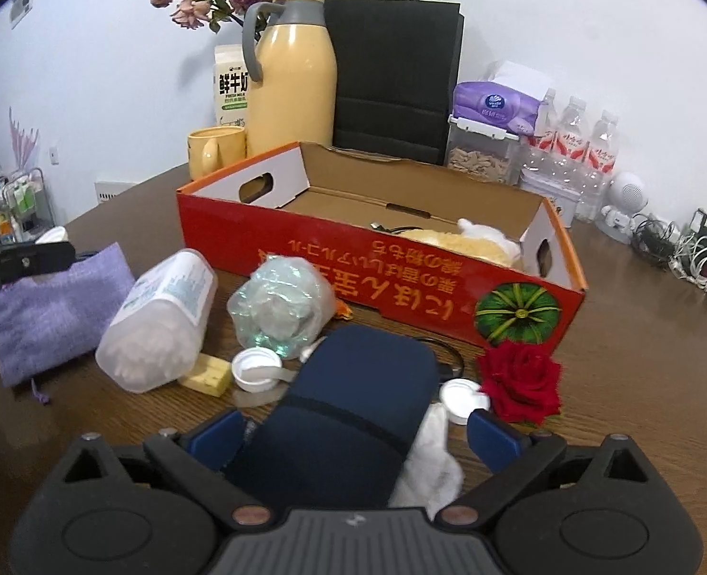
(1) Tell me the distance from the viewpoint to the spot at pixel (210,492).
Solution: The depth is 5.8 centimeters.
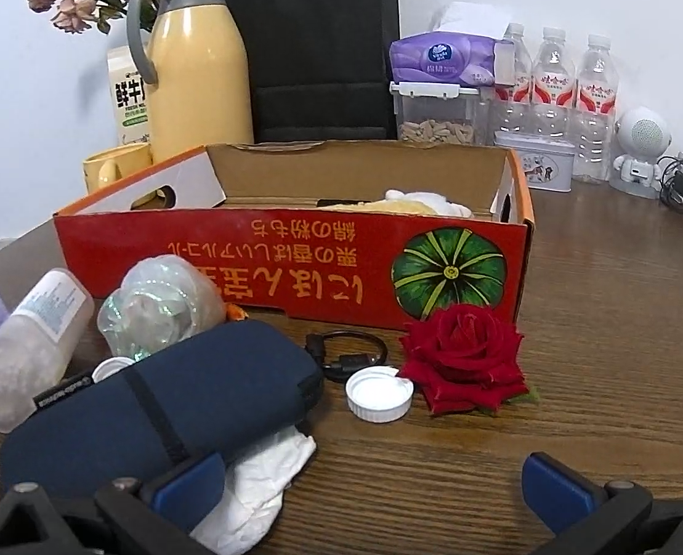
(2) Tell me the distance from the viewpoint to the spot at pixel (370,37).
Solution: The depth is 53.9 centimeters.
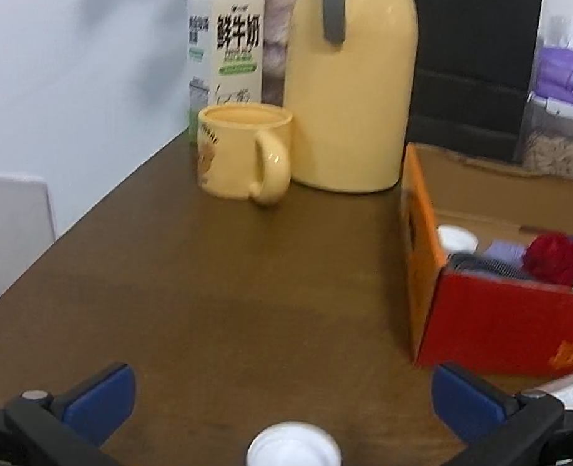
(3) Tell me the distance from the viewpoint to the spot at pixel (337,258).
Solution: The depth is 37.5 centimeters.
